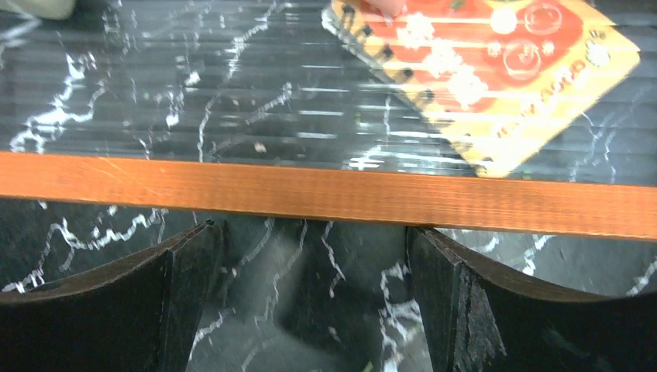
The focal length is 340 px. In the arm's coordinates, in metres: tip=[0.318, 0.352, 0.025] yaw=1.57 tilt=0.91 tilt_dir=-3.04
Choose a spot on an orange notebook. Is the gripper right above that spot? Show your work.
Orange notebook: pixel (503, 66)
Spot straight below the gripper: (314, 227)
Offset right in the picture: about 0.085 m
Offset up in the picture: about 0.072 m
Picture right, in the arm's axes = (cos(yaw), sin(yaw)) = (cos(1.57), sin(1.57)) = (0.001, 1.000)
Picture up, in the arm's axes = (-sin(yaw), cos(yaw)) = (-1.000, 0.001)
Move = offset right * picture right + offset up * picture up = 0.085 * (0.001, 1.000) + 0.072 * (-1.000, 0.001) = (-0.072, 0.085) m
New position = tip + move = (0.318, 0.352) + (-0.072, 0.085) = (0.246, 0.437) m
Distance to move = sqrt((-0.072)^2 + 0.085^2) = 0.111 m
Lined up (within 0.02 m)? 0.111 >= 0.02, so no
